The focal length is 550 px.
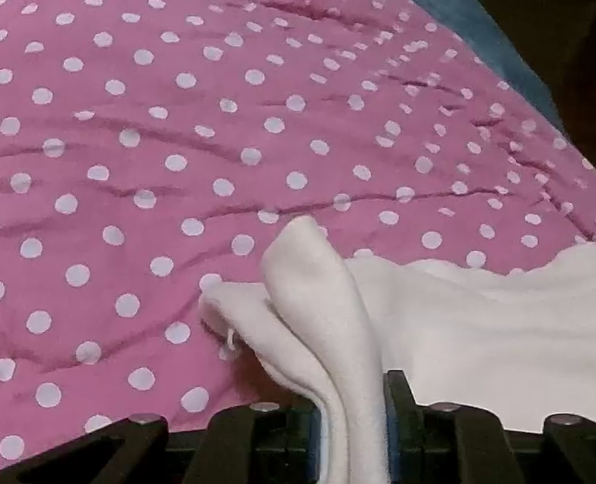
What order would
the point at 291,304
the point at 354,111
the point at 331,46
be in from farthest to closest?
the point at 331,46
the point at 354,111
the point at 291,304

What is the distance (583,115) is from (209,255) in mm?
1610

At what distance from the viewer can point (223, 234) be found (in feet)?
0.81

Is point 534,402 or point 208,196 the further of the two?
point 208,196

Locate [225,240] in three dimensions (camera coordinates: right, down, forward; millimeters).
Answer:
(-32, -1, 244)

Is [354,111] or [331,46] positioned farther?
[331,46]

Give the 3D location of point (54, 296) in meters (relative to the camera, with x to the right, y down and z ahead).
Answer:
(-0.099, 0.022, 0.207)

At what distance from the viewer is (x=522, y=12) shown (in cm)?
193.6

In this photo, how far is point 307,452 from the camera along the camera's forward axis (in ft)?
0.33

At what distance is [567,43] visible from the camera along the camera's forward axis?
1836 millimetres

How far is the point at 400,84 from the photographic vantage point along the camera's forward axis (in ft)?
1.13

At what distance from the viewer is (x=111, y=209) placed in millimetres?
235

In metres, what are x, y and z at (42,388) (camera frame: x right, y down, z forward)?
(-0.097, 0.054, 0.188)

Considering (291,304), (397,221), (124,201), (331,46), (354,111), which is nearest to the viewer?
(291,304)

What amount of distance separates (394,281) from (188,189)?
10.3 centimetres

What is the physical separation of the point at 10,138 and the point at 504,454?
238 mm

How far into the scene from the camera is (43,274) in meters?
0.21

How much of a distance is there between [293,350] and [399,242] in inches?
5.05

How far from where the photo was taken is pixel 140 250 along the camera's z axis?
0.23 meters

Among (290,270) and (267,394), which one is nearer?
(290,270)

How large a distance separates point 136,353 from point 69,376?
28 millimetres

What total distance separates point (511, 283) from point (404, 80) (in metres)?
0.18

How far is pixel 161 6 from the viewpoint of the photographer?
290 millimetres
